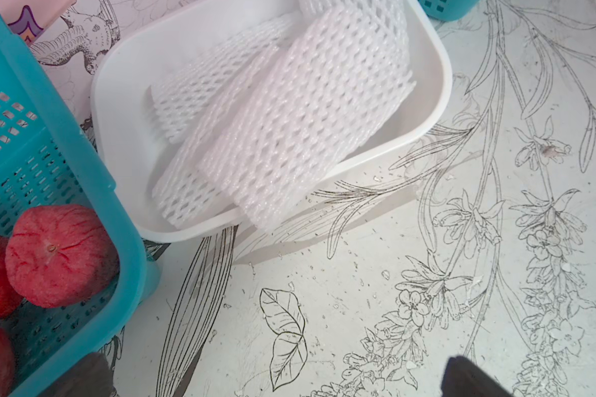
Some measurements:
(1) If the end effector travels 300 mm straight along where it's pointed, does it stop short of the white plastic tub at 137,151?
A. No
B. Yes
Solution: A.
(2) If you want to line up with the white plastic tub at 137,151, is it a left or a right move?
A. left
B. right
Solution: A.
